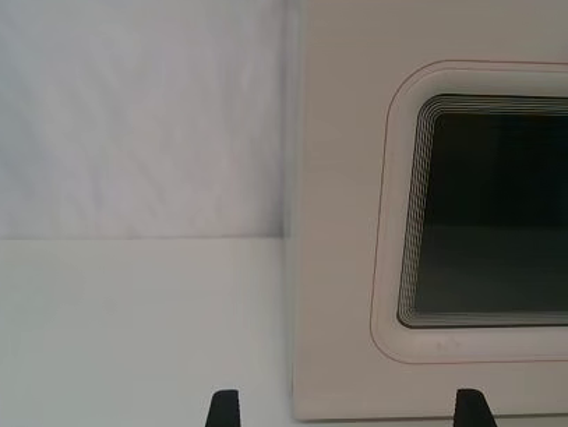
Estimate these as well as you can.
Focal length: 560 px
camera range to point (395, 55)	9.2 inches
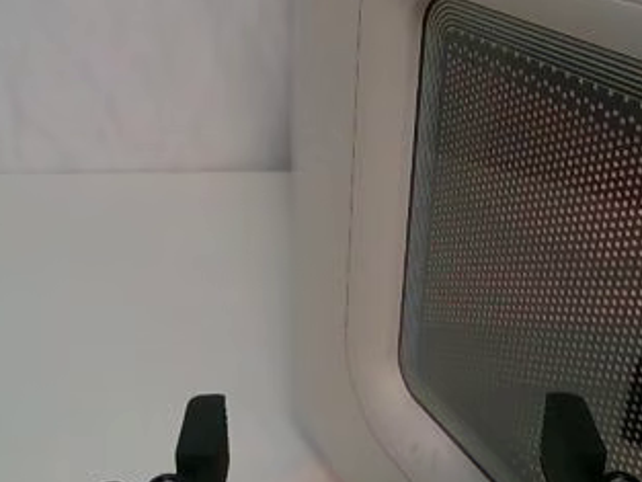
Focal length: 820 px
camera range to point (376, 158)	9.8 inches
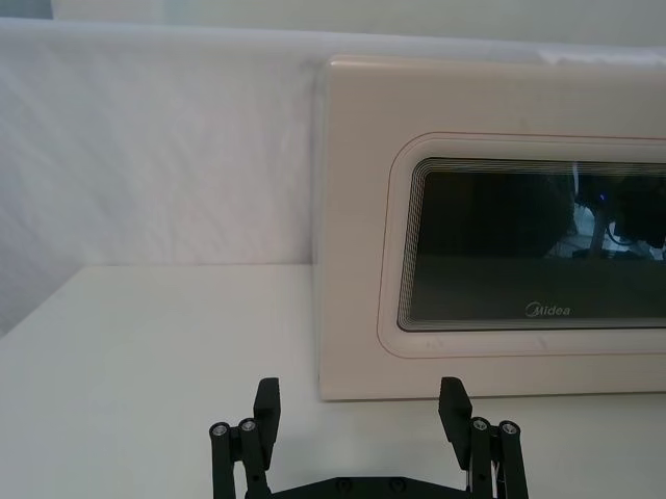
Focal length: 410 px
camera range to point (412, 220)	10.4 inches
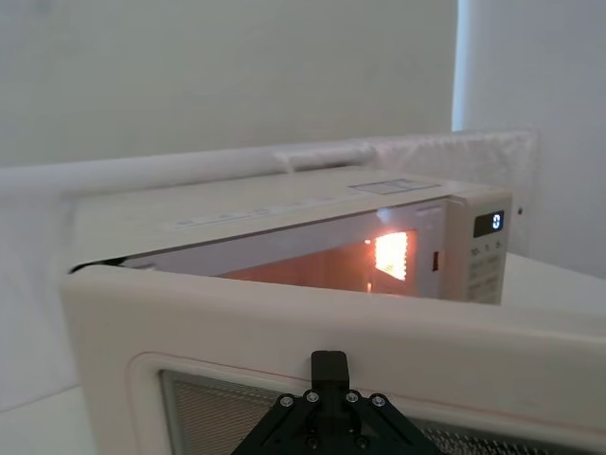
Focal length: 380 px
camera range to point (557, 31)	34.4 inches
